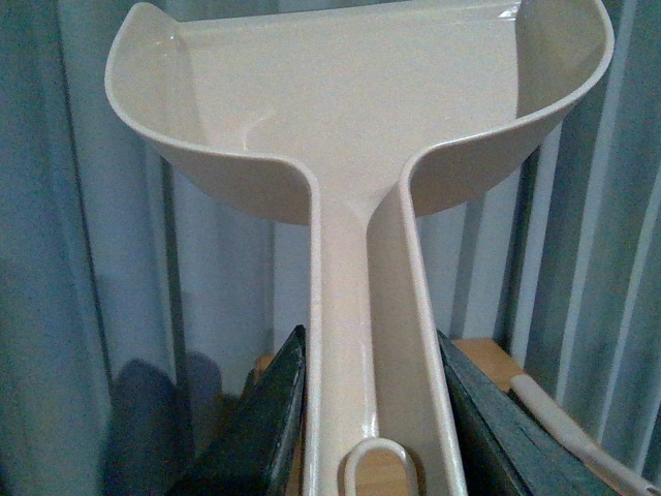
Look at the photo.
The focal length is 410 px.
Input: Where in the image can you see a beige dustpan? Not visible? Then just say 'not visible'.
Output: [351, 115]
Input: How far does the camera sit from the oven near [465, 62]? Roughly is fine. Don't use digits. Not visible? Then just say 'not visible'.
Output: not visible
